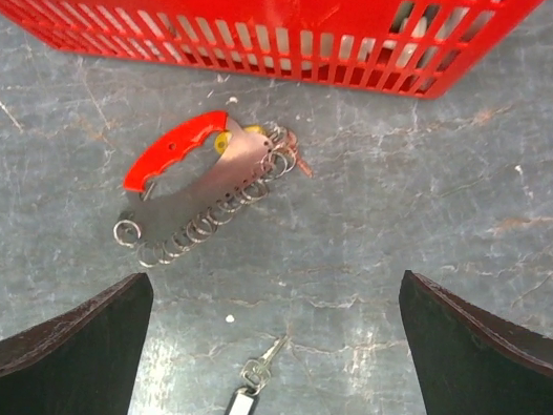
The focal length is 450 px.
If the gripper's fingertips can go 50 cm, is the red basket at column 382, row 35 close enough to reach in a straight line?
yes
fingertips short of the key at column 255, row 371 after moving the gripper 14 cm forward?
no
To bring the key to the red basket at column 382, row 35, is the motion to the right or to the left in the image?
right
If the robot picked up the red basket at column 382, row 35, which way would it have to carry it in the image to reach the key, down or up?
down
